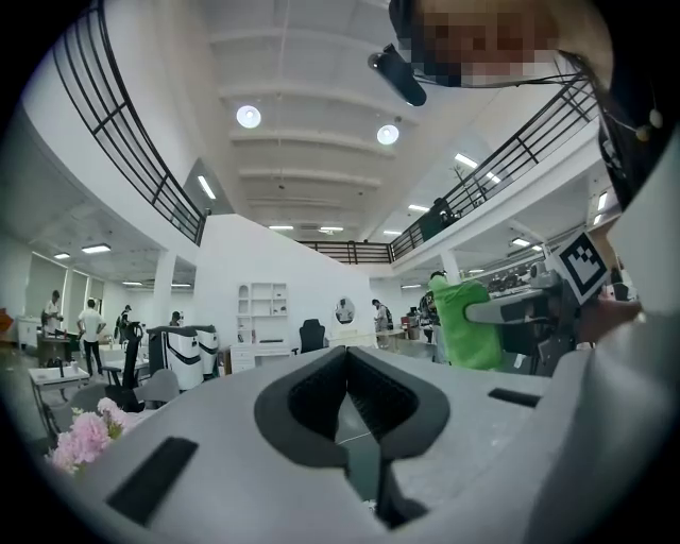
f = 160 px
Tell me the distance from the viewpoint to the spot at pixel column 217, row 272. Round it.
2.8 meters
I'm trying to figure out if the spot at pixel column 214, row 335 or the spot at pixel column 308, row 166 is closer to the camera. Which?
The spot at pixel column 214, row 335
Which is closer to where the photo was taken from, the spot at pixel column 288, row 165 or the spot at pixel column 221, row 333?
The spot at pixel column 221, row 333
